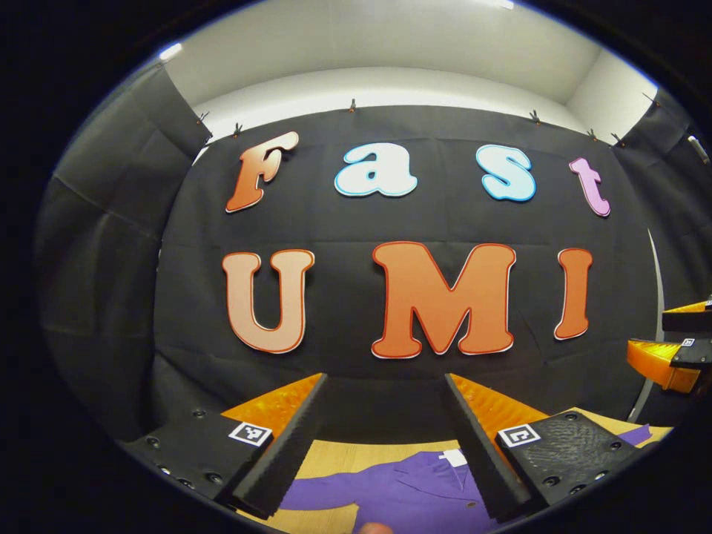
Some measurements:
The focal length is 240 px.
depth check: the spot at (220, 333) vs the spot at (417, 345), which is farther -> the spot at (220, 333)
What's the depth of the spot at (214, 172) in this frame? -> 81.9 centimeters
Straight-line distance, the spot at (417, 345) to the spot at (214, 172)? -> 107.0 centimeters
In terms of depth, which comes first from the camera: the spot at (267, 135) or the spot at (425, 251)? -> the spot at (425, 251)
Can you tell how far the spot at (488, 252) is from the camera? -> 54.3 centimeters
